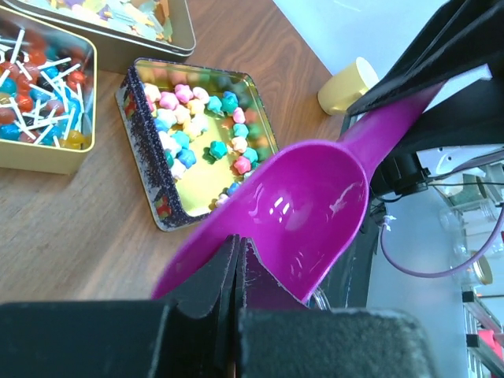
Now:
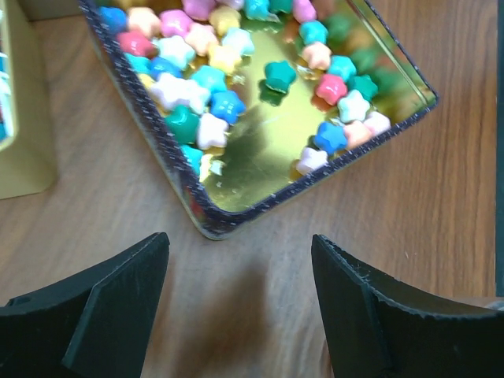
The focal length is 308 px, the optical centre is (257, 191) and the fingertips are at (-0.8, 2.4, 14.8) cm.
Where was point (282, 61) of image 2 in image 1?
[221, 141]
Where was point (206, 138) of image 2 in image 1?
[173, 173]
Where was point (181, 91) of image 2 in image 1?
[169, 145]
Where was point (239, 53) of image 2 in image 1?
[200, 130]
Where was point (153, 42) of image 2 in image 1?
[155, 109]
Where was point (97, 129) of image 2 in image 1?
[107, 146]
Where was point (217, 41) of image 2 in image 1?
[190, 119]
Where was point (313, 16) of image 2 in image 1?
[243, 122]
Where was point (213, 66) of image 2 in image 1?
[185, 133]
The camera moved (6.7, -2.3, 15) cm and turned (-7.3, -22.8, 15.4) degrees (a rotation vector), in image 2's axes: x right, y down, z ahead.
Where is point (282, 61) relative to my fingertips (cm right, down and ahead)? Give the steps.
In image 1: (221, 141)
Lens distortion: small
Without the rotation = (221, 141) rotated by (7.3, 22.8, -15.4) degrees = (327, 93)
Shift in x = 327 − 282 = 45 px
Pixels from centre = 327 − 257 = 70 px
Depth = (focal length × move right − pixels from centre × move ahead) / shift = (308 × 6.7 − 70 × 15) / 45 = (2063.6 − 1050) / 45 = 1013.6 / 45 = 22.5 cm
Right of the camera = (x − centre x) × depth / focal length = (282 − 257) × 22.5 / 308 = 1.8 cm
Down from the camera = (y − centre y) × depth / focal length = (61 − 191) × 22.5 / 308 = -9.5 cm
From the fingertips = (right, down, depth) − fingertips = (1.8, -9.5, 22.5) − (-0.8, 2.4, 14.8) = (2.6, -11.9, 7.7) cm
Would closing now pinch that exact spot? no
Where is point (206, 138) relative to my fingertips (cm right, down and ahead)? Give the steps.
In image 1: (173, 173)
Lens distortion: small
Without the rotation = (173, 173) rotated by (7.3, 22.8, -15.4) degrees = (289, 141)
Shift in x = 289 − 206 = 83 px
Pixels from centre = 289 − 257 = 32 px
Depth = (focal length × move right − pixels from centre × move ahead) / shift = (308 × 6.7 − 32 × 15) / 83 = (2063.6 − 480) / 83 = 1583.6 / 83 = 19.1 cm
Right of the camera = (x − centre x) × depth / focal length = (206 − 257) × 19.1 / 308 = -3.2 cm
Down from the camera = (y − centre y) × depth / focal length = (138 − 191) × 19.1 / 308 = -3.3 cm
From the fingertips = (right, down, depth) − fingertips = (-3.2, -3.3, 19.1) − (-0.8, 2.4, 14.8) = (-2.4, -5.7, 4.3) cm
Would closing now pinch that exact spot? no
